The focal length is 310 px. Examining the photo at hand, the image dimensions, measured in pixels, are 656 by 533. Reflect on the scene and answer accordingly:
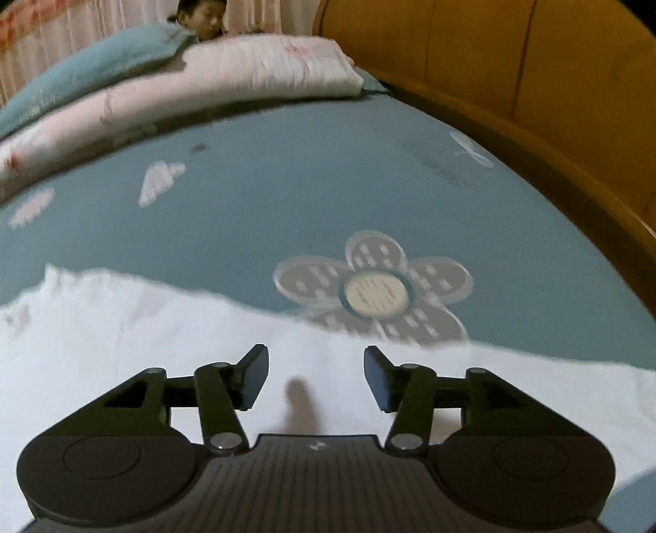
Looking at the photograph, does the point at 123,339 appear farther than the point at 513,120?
No

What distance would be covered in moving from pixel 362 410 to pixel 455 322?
0.094 m

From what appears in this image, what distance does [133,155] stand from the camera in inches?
19.58

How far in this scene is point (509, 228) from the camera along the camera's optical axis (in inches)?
10.72

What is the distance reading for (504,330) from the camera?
193mm

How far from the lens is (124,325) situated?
0.207m

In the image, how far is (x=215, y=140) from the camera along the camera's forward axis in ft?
1.574

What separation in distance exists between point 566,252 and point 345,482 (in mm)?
333

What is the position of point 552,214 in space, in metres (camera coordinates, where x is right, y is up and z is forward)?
(0.289, 0.084, 0.289)

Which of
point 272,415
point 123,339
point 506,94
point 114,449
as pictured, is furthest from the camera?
point 506,94

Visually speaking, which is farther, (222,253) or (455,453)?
(222,253)

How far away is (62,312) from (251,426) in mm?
223

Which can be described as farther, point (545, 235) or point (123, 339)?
point (545, 235)

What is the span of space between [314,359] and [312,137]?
383mm

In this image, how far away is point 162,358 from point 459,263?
24.7cm

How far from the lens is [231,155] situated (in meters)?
0.421

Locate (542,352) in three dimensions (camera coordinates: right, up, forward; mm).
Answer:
(164, -51, 175)

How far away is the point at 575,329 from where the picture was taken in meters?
0.183

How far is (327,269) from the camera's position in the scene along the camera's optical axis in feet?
0.827

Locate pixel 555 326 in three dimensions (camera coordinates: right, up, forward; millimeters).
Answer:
(190, -36, 188)

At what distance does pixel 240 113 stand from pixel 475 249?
0.578 metres

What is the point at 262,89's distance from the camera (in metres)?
0.561

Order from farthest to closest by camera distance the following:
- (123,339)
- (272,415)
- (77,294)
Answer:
(77,294)
(123,339)
(272,415)
